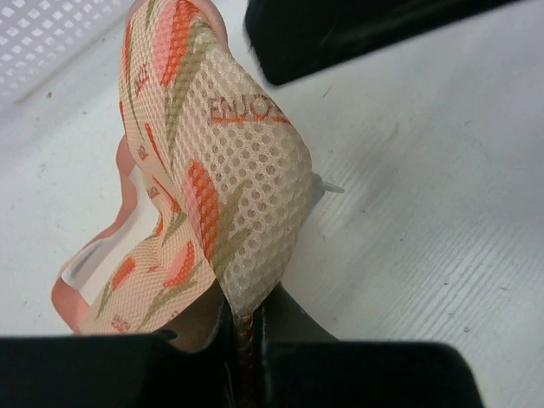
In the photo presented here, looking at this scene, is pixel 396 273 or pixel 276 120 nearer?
pixel 276 120

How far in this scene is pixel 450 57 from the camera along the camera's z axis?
0.235m

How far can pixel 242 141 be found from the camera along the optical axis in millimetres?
86

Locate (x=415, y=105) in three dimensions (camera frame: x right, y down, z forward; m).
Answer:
(0.100, -0.069, 0.233)

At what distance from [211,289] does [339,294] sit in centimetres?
13.2

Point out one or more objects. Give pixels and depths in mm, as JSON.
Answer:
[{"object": "bag", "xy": [253, 170], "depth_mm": 86}]

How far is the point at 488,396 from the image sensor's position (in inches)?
7.36

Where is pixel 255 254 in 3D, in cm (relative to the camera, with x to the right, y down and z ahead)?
(-0.4, 1.3, 8.6)

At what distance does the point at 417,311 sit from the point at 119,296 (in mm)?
182

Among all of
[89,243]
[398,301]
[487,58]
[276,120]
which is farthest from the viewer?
[89,243]

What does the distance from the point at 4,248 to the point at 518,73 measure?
0.413 m

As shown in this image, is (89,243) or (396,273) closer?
(396,273)

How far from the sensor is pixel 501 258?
0.658ft

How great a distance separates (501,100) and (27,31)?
1.131 feet

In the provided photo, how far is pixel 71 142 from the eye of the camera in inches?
11.47

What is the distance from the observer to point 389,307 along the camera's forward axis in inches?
8.21

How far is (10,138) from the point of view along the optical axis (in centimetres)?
30.8

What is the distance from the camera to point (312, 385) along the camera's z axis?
31 millimetres
